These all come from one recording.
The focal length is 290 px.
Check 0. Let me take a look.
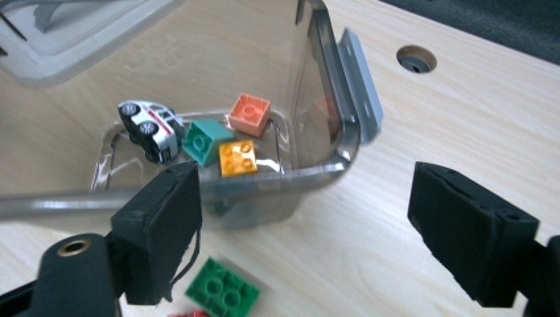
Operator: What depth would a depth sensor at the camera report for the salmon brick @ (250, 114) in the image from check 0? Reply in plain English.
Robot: Seen from the camera, the salmon brick @ (250, 114) in the image from check 0 lies at a depth of 0.286 m.
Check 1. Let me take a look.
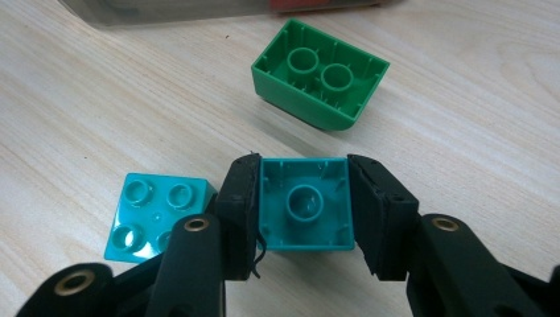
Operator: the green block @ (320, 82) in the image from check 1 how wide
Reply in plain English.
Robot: To fit around the green block @ (320, 82) in the image from check 1, the fingers should spread 0.047 m.
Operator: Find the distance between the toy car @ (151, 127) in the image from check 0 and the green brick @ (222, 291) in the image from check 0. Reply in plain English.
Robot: The actual distance between the toy car @ (151, 127) in the image from check 0 and the green brick @ (222, 291) in the image from check 0 is close to 0.148 m.
